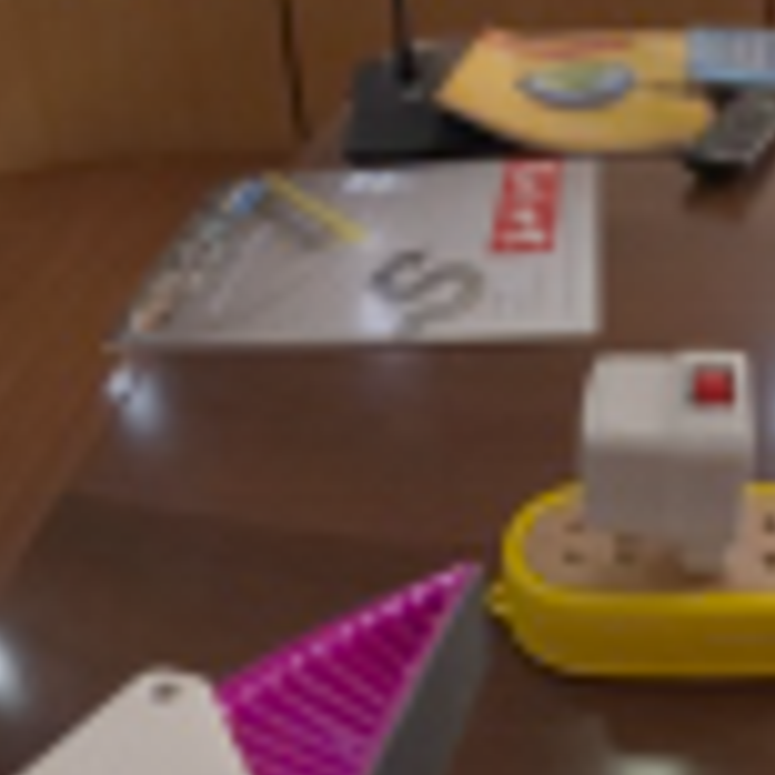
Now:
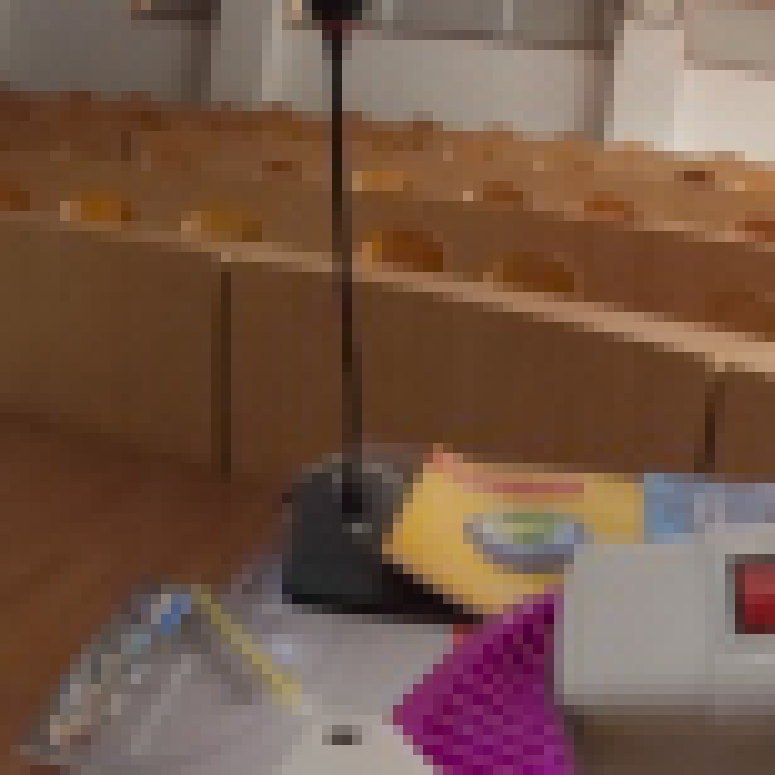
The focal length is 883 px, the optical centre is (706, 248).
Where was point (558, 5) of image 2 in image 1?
out of view
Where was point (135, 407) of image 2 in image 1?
[209, 115]
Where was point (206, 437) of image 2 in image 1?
[282, 125]
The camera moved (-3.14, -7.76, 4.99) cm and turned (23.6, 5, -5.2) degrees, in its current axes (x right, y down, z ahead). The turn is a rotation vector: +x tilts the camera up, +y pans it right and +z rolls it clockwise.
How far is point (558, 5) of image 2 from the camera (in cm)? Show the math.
Same point in image 1: out of view, so can't triangulate
Depth by eye ≈ 730.5 cm
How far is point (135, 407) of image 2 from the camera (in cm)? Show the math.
Same point in image 1: (209, 115)
Lens distortion: too large to triangulate
Depth by eye ≈ 259.8 cm
